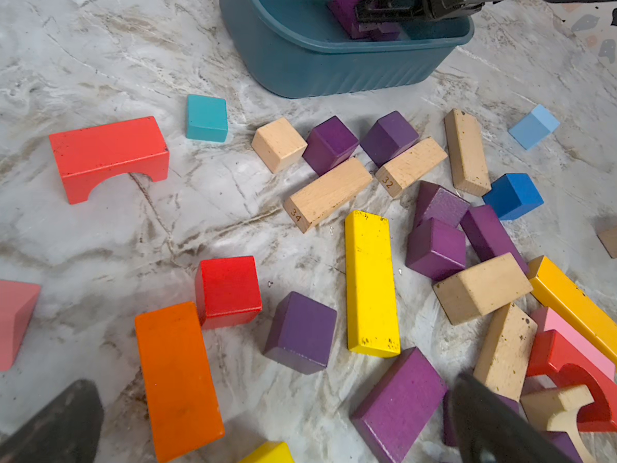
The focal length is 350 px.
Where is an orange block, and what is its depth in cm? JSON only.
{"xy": [183, 406], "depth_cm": 15.3}
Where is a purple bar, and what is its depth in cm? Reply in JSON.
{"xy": [398, 408], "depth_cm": 19.6}
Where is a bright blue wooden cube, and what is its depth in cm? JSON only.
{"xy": [512, 195], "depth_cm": 29.8}
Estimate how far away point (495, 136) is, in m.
0.378
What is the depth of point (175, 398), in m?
0.154
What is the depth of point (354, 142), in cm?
25.9
